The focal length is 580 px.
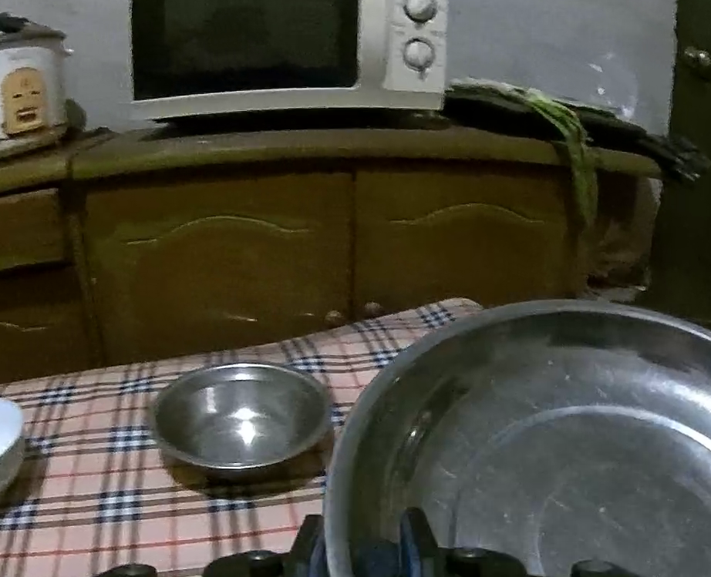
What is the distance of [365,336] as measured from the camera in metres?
0.73

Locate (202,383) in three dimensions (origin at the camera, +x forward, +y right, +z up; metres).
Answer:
(0.546, -0.150, -0.090)

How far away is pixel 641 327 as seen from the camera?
0.733 ft

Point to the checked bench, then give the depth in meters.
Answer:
(101,488), 0.454 meters

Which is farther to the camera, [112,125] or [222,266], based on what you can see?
[112,125]

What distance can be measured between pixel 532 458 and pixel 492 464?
17 mm

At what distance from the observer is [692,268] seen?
1628mm

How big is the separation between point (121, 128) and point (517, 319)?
44.06 inches

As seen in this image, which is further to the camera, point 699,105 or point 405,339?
point 699,105

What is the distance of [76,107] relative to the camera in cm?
108.5

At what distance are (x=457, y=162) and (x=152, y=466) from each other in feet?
1.86

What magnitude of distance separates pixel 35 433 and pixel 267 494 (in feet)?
0.90

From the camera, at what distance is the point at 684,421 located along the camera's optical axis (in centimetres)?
20.9

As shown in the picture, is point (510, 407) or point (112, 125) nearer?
point (510, 407)

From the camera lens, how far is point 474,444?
197 mm

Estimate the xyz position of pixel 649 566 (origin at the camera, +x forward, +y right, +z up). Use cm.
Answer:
(16.1, 10.2, -9.1)

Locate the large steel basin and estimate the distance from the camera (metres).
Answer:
(618,488), 0.188 metres

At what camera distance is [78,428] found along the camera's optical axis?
21.11 inches

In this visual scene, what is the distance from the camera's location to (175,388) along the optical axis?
0.53 meters
